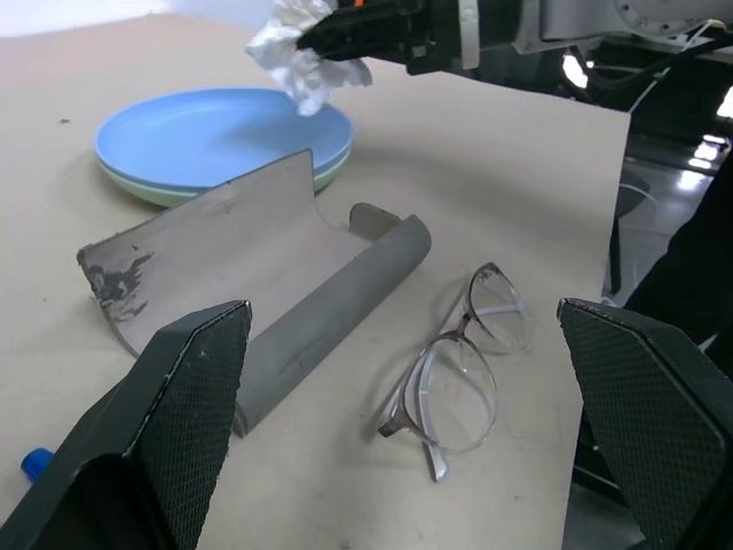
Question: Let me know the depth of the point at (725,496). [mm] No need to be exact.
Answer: 55 mm

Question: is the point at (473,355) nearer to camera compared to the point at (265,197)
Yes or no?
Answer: yes

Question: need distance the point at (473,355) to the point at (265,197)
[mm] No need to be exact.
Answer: 149 mm

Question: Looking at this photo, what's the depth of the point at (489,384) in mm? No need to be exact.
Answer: 212 mm

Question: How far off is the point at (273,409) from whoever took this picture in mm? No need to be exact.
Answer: 186 mm

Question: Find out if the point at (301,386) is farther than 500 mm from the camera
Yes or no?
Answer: no

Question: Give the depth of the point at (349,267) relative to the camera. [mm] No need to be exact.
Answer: 224 mm

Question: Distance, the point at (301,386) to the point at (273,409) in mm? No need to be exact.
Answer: 20 mm

